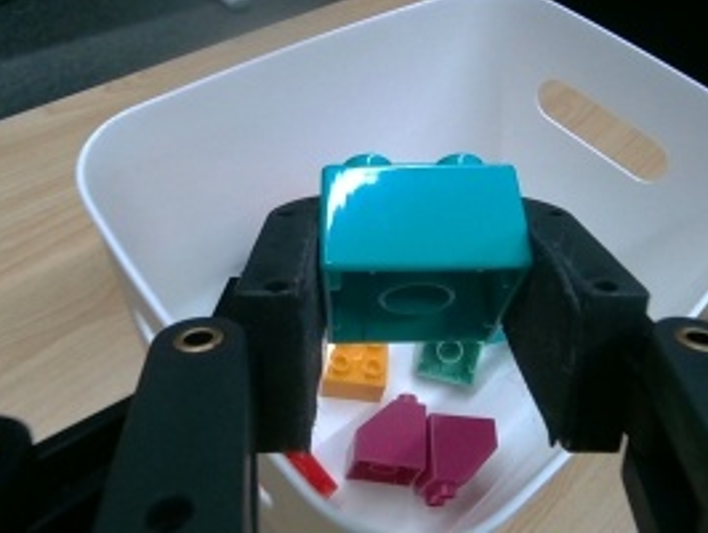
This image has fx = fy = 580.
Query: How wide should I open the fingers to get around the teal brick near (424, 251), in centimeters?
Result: Maybe 3.2 centimeters.
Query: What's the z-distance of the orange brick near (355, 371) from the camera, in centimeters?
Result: Approximately 28.7 centimeters.
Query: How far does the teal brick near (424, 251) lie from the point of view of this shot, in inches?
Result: It's 3.5 inches away.
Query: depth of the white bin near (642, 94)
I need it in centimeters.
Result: Estimated at 29.2 centimeters.
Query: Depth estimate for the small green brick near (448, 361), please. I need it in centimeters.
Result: 30.2 centimeters, roughly.
